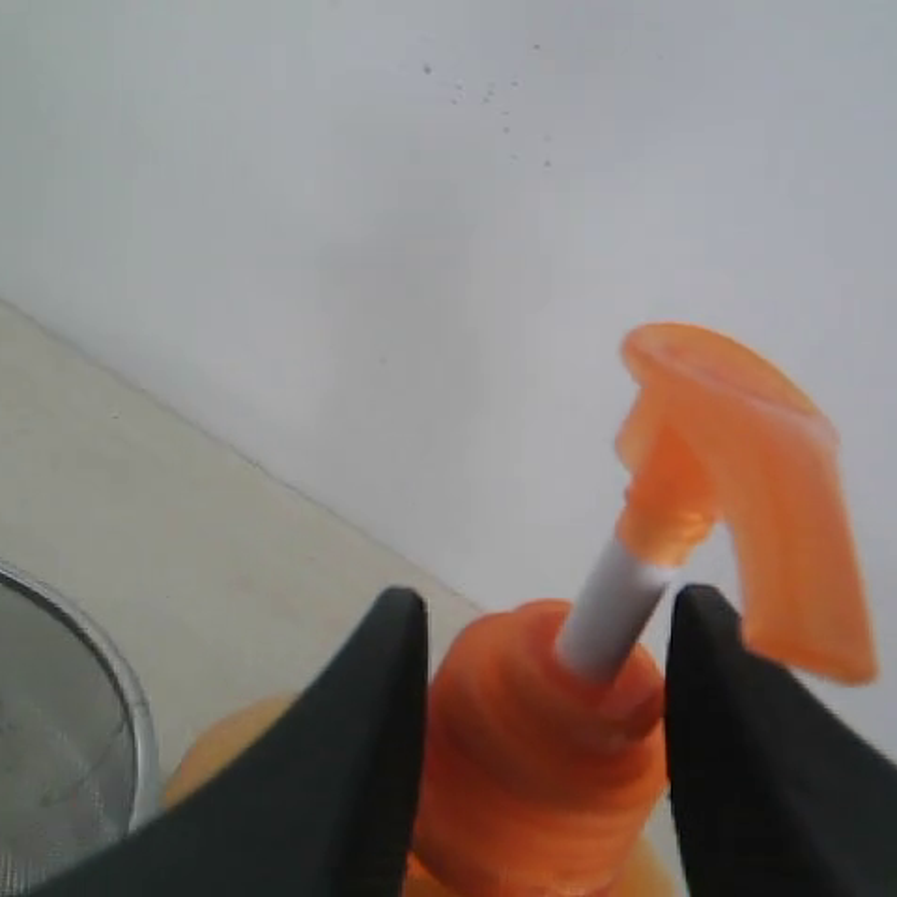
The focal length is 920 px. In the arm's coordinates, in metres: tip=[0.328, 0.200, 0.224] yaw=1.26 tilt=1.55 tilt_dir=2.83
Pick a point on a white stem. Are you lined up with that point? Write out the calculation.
White stem: at (613, 608)
Going straight down, the gripper lands at: (546, 655)
Gap right in the image ~ 0.004 m
Gap up in the image ~ -0.001 m
Image right, in the arm's axes = (cos(yaw), sin(yaw)) = (cos(1.26), sin(1.26)) = (0.306, 0.952)
Image up, in the arm's axes = (-sin(yaw), cos(yaw)) = (-0.952, 0.306)
Move = gap right * image right + gap up * image up = 0.004 * (0.306, 0.952) + (-0.001) * (-0.952, 0.306) = (0.002, 0.004) m
Target = tip + move = (0.328, 0.200) + (0.002, 0.004) = (0.330, 0.204) m
Distance to move = sqrt(0.002**2 + 0.004**2) = 0.004 m
Lined up (within 0.02 m)? 0.004 < 0.02, so yes
